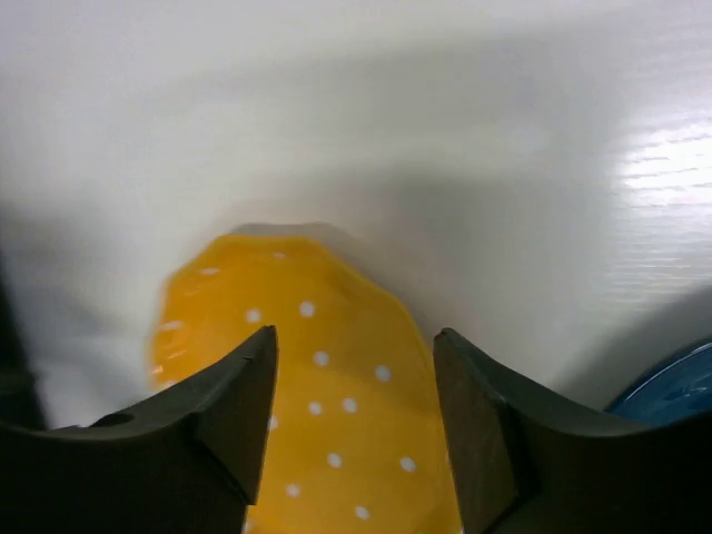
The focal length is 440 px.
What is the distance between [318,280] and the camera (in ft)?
0.684

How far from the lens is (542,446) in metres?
0.062

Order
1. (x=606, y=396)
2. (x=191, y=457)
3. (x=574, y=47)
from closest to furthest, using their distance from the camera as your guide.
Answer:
(x=191, y=457)
(x=574, y=47)
(x=606, y=396)

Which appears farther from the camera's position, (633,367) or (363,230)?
(363,230)

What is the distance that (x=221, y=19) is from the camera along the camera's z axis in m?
0.206

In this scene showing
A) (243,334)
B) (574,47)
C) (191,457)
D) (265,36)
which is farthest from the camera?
(243,334)

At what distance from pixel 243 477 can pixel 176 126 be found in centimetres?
19.6

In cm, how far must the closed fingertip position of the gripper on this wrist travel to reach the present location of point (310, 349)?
7.7

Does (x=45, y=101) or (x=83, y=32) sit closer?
(x=83, y=32)

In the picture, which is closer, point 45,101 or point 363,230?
point 363,230

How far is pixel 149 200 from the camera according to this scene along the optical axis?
0.257 metres

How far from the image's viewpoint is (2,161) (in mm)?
305

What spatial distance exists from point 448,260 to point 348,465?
119 millimetres

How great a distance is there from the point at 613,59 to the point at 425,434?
6.67 inches

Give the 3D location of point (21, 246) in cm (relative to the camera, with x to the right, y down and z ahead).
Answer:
(-25.5, -1.9, 32.2)

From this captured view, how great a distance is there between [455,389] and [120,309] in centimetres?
26.0

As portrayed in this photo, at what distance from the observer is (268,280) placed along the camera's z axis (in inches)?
8.71

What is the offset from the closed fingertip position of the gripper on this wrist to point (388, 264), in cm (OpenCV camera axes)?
(1.4, -2.5, 5.4)

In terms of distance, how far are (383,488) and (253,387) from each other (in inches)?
5.48

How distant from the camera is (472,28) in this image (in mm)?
163

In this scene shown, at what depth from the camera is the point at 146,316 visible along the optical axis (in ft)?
0.935

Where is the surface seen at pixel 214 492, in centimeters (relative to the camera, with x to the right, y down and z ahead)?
(-2.8, 4.2, 8.2)

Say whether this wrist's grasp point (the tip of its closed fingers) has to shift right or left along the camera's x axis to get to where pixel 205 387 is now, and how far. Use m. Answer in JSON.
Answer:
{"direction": "left", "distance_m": 0.031}

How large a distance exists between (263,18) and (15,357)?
0.345m

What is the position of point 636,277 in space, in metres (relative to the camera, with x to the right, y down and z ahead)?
(0.102, 0.002, 0.161)

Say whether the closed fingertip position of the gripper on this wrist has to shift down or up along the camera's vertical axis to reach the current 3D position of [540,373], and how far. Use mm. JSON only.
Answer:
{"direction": "down", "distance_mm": 22}

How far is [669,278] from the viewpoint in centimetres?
15.7
